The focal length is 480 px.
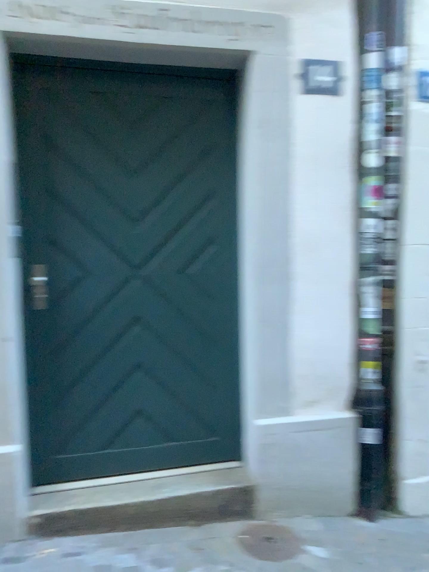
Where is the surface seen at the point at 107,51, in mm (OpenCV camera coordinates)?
(-473, -1015, 2119)

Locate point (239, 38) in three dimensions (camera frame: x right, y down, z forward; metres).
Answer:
(0.12, -1.09, 2.15)

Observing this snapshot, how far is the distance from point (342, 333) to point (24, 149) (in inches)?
69.9

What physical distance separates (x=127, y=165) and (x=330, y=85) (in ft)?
3.42

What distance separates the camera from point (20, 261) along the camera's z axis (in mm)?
2070

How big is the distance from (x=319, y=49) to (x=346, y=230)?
866 mm

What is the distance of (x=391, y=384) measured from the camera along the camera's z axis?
2365 millimetres

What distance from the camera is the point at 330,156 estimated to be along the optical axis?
234 centimetres

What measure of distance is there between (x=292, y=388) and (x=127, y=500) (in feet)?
3.07

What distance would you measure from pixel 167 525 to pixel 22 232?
150 cm

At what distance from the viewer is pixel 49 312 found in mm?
2258

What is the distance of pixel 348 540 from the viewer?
7.17ft

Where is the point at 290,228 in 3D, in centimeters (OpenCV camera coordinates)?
(36, -25, 226)

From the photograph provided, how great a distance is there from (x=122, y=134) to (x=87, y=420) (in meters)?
1.41

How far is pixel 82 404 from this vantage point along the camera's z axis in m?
2.33

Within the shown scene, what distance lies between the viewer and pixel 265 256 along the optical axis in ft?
7.80

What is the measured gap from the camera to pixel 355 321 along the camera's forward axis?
2377 millimetres

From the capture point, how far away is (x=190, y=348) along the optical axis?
7.99 feet

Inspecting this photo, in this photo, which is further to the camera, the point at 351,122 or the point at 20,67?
the point at 351,122

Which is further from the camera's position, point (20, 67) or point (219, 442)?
point (219, 442)
